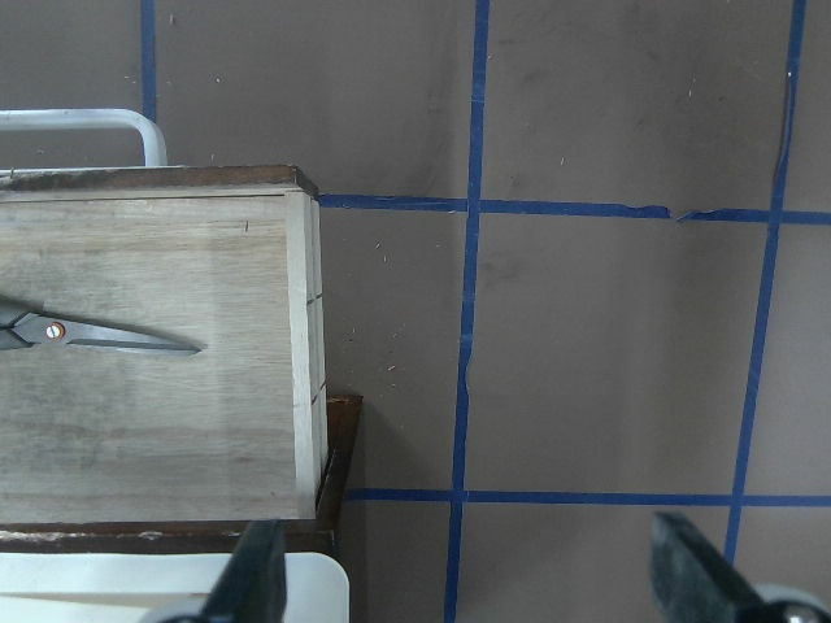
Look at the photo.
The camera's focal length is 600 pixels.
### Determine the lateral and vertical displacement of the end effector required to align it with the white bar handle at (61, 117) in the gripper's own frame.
Left 7.6 inches; up 5.6 inches.

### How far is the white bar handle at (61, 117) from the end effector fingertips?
11.3 inches.

